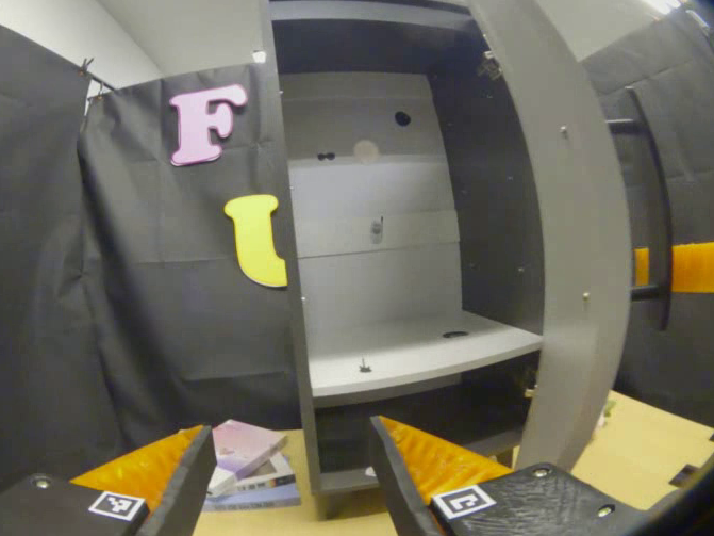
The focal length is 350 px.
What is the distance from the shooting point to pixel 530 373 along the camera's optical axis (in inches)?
19.34

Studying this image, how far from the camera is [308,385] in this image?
1.288ft

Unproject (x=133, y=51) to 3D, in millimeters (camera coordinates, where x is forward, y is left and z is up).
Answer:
(1696, 1620, 1923)

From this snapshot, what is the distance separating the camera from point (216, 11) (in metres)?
1.69

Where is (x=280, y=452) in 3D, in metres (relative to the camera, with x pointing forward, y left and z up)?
(0.655, 0.147, -0.477)

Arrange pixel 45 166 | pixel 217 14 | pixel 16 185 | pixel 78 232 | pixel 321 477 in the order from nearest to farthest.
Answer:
1. pixel 321 477
2. pixel 16 185
3. pixel 45 166
4. pixel 78 232
5. pixel 217 14

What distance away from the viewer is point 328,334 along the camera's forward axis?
65.7 cm

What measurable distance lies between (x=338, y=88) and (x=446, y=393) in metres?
0.80

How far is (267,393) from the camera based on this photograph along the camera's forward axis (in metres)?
0.93

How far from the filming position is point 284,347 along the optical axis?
0.95 metres

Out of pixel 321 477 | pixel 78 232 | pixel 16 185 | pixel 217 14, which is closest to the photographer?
pixel 321 477

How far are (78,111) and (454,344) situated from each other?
143.4 cm

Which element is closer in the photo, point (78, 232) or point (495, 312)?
point (495, 312)

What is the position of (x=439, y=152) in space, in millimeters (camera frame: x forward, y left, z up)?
(705, -195, 282)

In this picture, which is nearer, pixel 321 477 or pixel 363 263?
pixel 321 477

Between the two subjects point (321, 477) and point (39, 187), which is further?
point (39, 187)

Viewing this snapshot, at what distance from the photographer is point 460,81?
1.933 ft

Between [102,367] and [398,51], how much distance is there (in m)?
1.27

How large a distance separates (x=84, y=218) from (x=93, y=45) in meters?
1.58

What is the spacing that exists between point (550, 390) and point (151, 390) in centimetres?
104.2

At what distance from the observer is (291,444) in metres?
0.71

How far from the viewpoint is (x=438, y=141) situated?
27.69 inches

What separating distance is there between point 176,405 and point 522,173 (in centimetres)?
112.3
